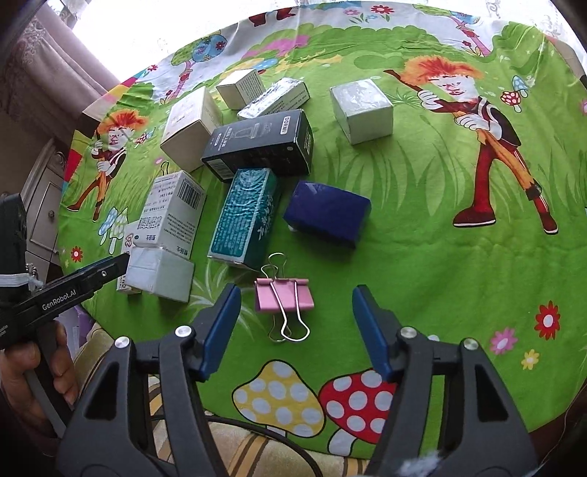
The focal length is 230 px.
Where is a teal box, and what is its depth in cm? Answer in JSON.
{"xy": [246, 220], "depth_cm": 14.2}
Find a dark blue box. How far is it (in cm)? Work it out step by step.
Pixel: (327, 213)
Opposite edges: (290, 200), (363, 224)
Apparent span = sqrt((363 - 290)^2 + (224 - 200)^2) = 77 px
Actual span: about 4.8 cm
Distance = focal length * actual span / apparent span = 230 * 4.8 / 77 = 14.3 cm
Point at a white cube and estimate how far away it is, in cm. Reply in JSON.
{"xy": [361, 110], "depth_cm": 14.7}
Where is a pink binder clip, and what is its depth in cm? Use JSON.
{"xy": [284, 297], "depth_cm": 12.3}
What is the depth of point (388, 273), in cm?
13.0
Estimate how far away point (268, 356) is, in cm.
13.0
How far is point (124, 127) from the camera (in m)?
0.348
